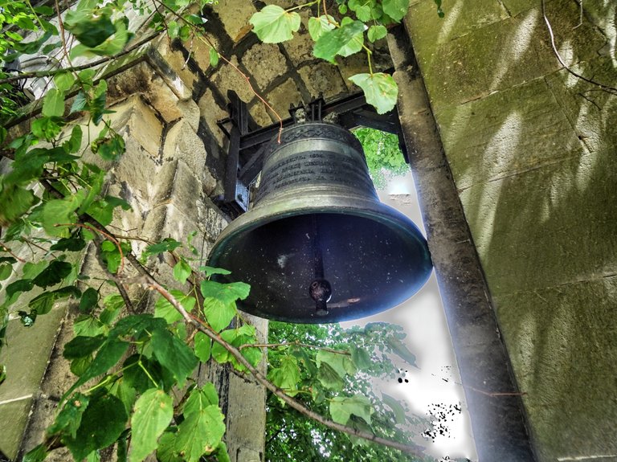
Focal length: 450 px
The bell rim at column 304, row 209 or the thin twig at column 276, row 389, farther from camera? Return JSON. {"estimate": "bell rim"}
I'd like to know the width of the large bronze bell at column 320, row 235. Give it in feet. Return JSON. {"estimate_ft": 1.9}
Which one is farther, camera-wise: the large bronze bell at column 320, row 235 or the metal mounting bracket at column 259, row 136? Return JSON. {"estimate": "metal mounting bracket"}
